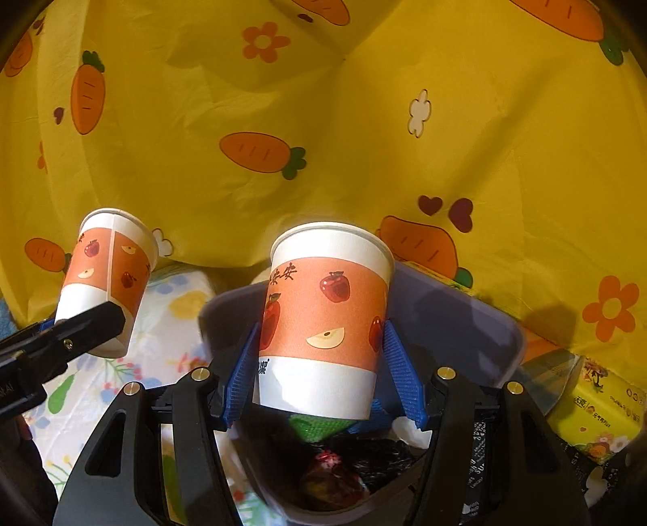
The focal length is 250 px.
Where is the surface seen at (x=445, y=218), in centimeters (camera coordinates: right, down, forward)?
(17.9, -6.7, 32.6)

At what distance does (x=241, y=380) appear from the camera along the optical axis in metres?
0.081

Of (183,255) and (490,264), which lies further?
(183,255)

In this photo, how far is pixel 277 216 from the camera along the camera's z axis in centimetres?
50.2

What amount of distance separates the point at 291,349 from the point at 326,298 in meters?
0.024

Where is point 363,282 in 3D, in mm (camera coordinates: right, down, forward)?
(18, 7, 105)

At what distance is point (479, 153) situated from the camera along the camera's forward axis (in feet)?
0.769

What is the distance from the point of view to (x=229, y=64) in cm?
31.8

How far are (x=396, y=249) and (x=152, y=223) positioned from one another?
1.379 ft

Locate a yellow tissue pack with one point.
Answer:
(599,417)

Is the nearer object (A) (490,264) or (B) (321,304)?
(B) (321,304)

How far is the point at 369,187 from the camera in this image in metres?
0.433

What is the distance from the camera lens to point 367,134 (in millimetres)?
390

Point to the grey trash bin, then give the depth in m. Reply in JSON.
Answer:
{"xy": [477, 324], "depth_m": 0.204}

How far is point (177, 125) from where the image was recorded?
35.8 centimetres

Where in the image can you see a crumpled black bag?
(380, 457)

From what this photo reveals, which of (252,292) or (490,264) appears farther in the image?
(490,264)

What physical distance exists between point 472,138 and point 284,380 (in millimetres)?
311

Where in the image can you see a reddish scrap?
(328, 461)

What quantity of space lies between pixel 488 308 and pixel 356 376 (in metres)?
0.181

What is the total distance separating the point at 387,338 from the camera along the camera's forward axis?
10.6 centimetres
